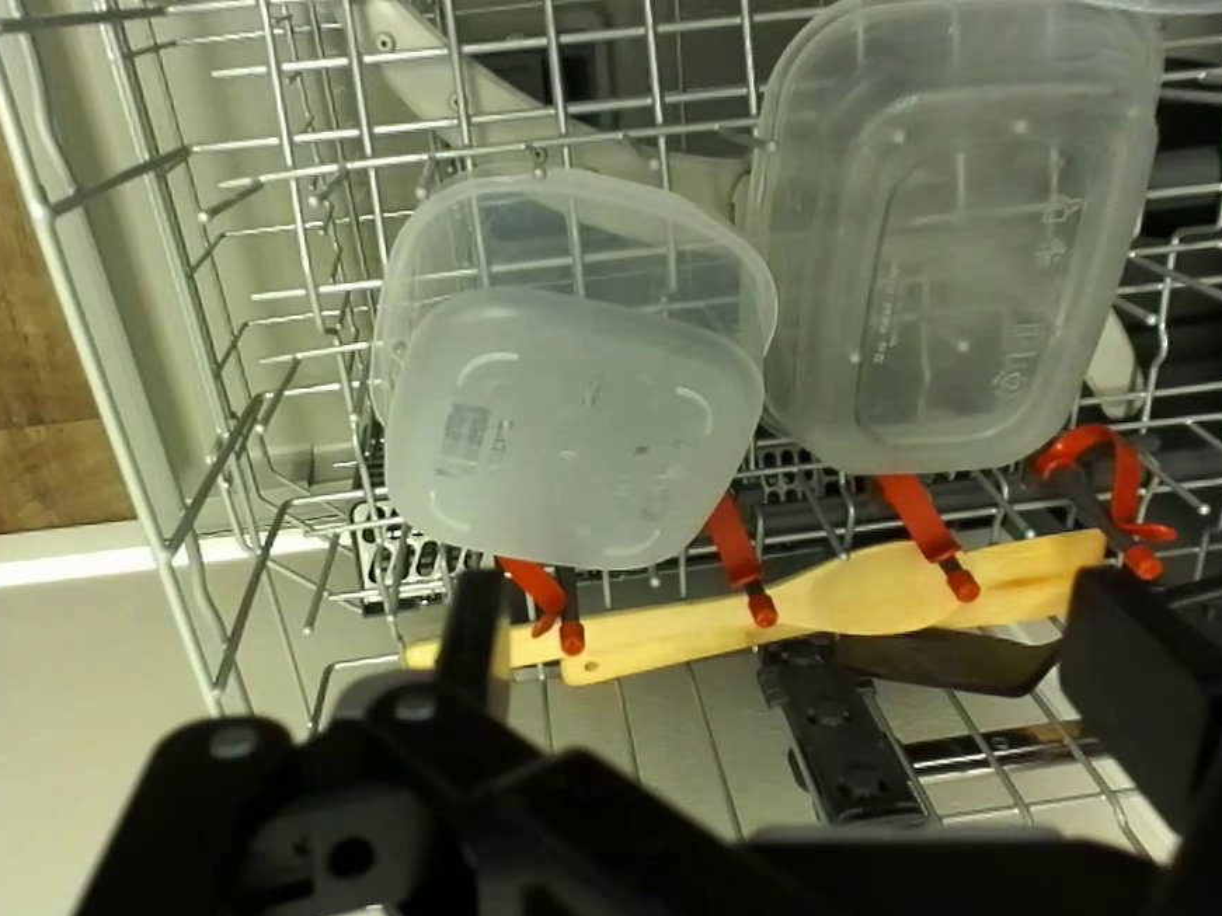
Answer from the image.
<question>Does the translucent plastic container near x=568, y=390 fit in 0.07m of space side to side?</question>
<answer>no</answer>
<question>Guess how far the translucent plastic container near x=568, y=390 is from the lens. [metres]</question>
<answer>roughly 0.392m</answer>
